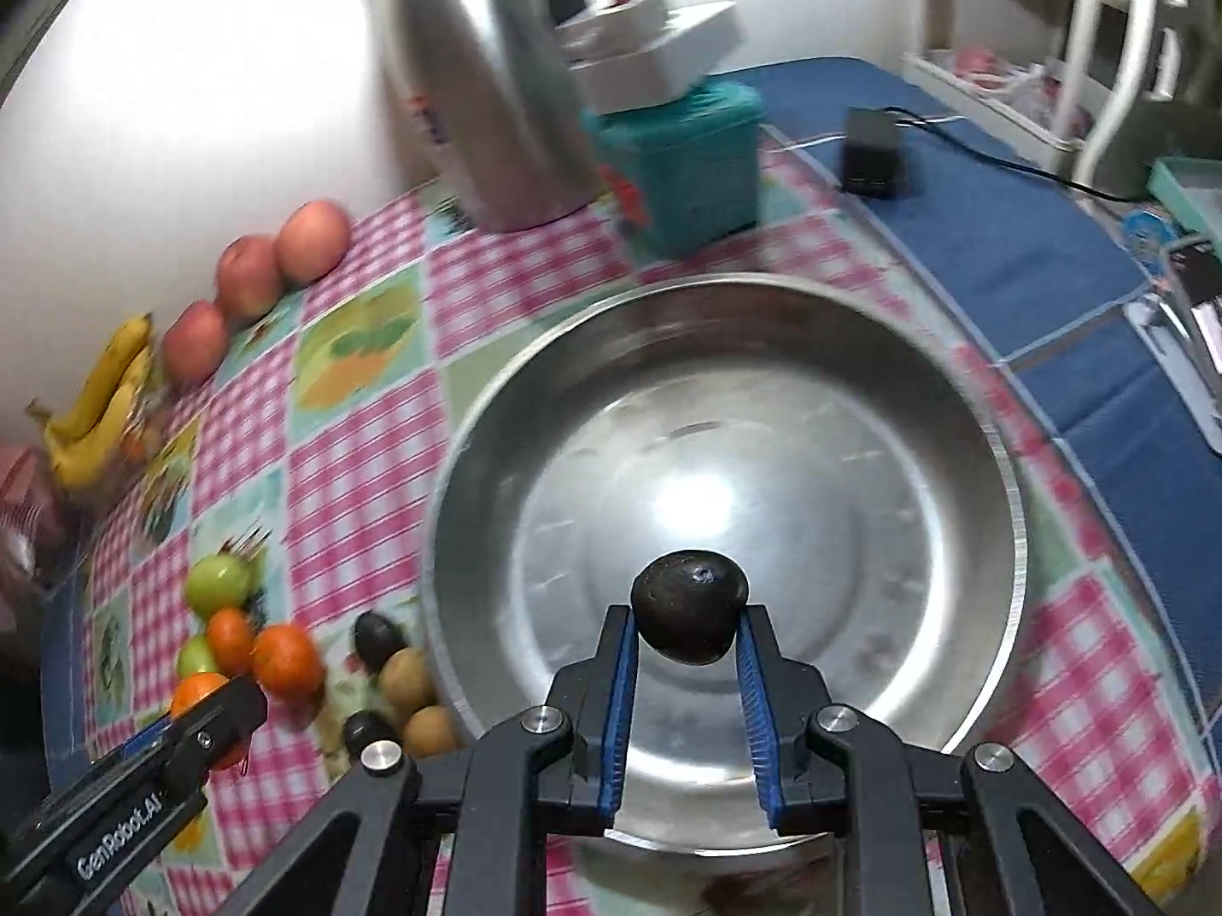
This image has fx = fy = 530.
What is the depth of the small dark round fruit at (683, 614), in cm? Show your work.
Physical size ≈ 2.6 cm
Endpoints: (669, 658), (704, 550)
Apparent size = √((704 - 669)² + (658 - 550)²) = 114 px
Distance from the camera = focal length × physical size / apparent size = 530 × 2.6 / 114 = 12.1 cm
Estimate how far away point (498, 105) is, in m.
0.23
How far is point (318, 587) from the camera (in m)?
0.23
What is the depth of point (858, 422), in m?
0.22
